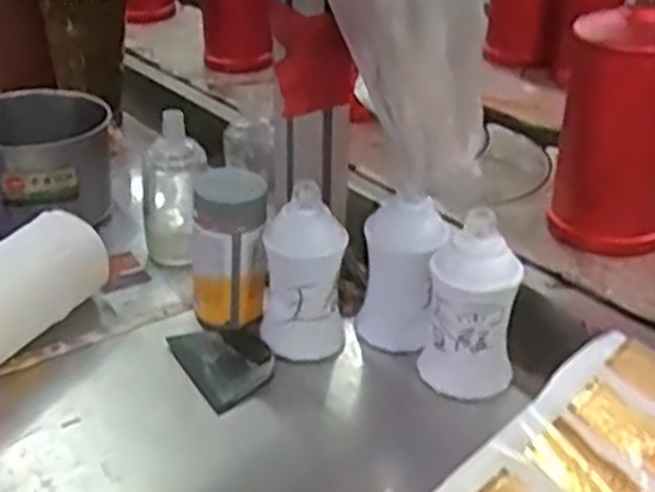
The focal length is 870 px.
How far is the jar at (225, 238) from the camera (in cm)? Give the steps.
Edges: (232, 166), (230, 326)
Actual size: about 11.4 cm
Apparent size = sqrt((232 - 230)^2 + (326 - 166)^2) = 160 px
Distance = focal length * actual size / apparent size = 870 * 11.4 / 160 = 62.0 cm
